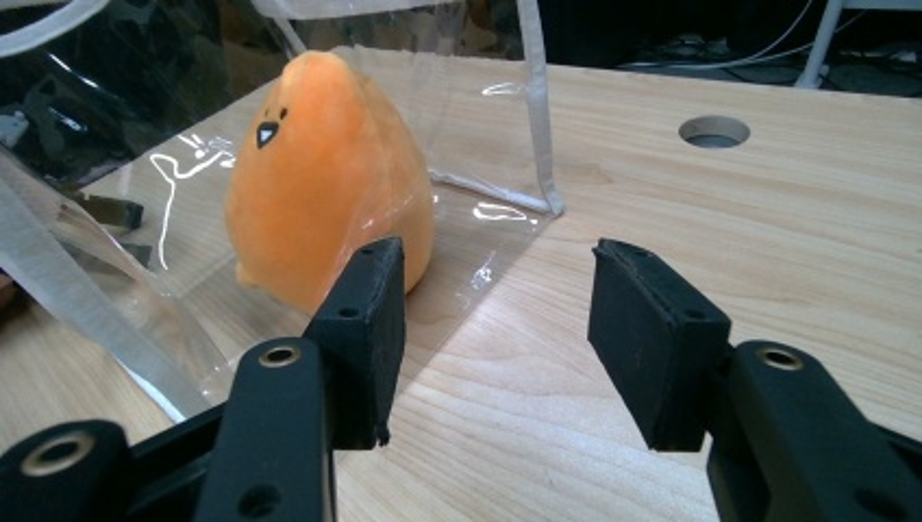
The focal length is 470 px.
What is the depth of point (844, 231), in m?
0.269
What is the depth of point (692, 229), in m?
0.293
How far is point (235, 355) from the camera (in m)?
0.290
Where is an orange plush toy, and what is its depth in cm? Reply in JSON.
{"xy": [331, 190], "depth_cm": 22.1}
